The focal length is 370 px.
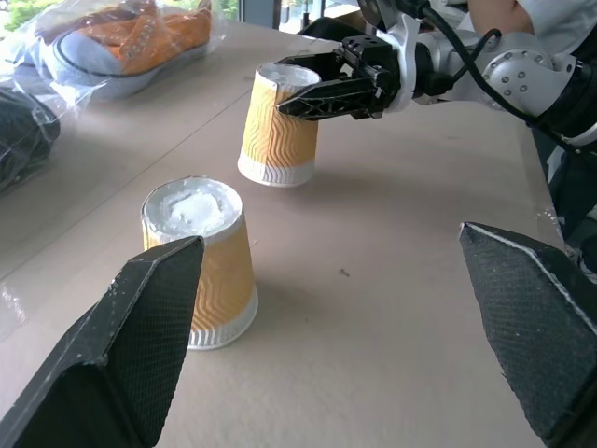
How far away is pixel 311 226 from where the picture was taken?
31.2cm

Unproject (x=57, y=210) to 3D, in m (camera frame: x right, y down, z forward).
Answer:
(-0.195, -0.011, 0.296)

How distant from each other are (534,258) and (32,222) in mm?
328

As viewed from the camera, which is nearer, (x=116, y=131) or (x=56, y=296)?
(x=56, y=296)

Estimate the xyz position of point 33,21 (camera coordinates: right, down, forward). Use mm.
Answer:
(-320, -244, 440)

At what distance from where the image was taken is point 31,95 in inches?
12.23

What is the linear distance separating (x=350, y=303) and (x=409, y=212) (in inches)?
4.98

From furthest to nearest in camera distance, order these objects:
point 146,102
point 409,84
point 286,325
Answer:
point 146,102 → point 409,84 → point 286,325

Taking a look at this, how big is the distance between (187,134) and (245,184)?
112 mm

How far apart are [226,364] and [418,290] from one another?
146 millimetres

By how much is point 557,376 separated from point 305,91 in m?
0.251

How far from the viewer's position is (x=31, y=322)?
0.713ft

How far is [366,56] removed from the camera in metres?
0.291

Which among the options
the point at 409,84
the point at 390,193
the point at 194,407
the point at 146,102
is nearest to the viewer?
the point at 194,407

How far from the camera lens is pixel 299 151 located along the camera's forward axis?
309mm

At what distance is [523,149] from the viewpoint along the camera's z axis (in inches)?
18.10

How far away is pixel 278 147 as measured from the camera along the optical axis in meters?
0.303

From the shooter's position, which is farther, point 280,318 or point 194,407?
point 280,318

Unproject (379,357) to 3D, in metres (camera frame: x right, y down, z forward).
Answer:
(0.049, 0.083, 0.226)

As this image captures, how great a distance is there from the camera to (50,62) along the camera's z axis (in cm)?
39.9

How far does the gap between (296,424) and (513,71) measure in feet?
1.022

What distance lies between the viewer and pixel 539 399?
6.7cm

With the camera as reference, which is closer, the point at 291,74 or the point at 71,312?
the point at 71,312
